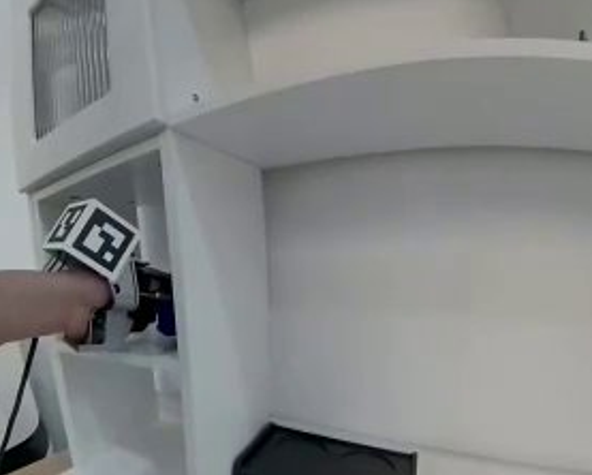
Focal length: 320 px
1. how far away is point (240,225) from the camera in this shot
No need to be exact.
17 in
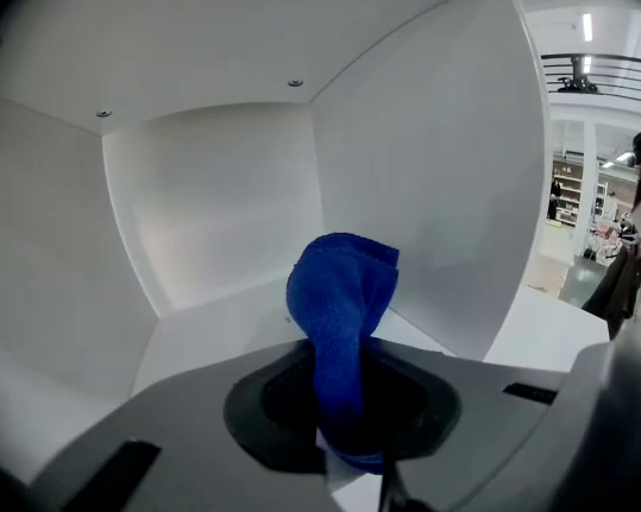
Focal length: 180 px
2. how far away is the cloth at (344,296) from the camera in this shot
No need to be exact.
4 in
